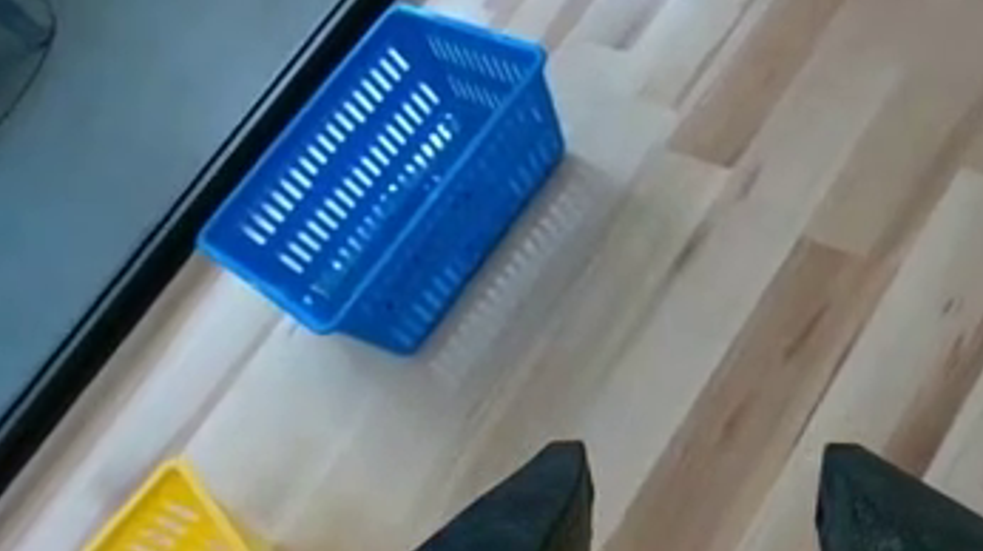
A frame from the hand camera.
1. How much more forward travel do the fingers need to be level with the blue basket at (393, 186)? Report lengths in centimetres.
37.6
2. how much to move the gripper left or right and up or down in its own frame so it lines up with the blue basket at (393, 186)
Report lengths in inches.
5.3 to the left and 1.4 down
